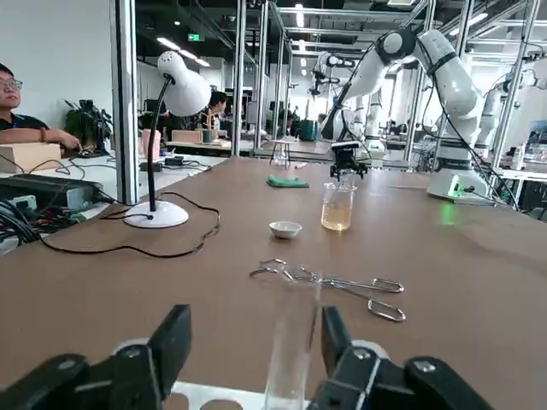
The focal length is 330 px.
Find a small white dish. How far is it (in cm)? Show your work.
Location: (284, 230)
Opposite edges: (271, 230), (300, 230)
Span in pixels = 300 - 271 = 29 px
Actual span ~ 5.9 cm
Depth = focal length * actual span / span in pixels = 330 * 5.9 / 29 = 67.1 cm
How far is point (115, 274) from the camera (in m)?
0.489
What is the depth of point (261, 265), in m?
0.557
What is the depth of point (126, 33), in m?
0.733
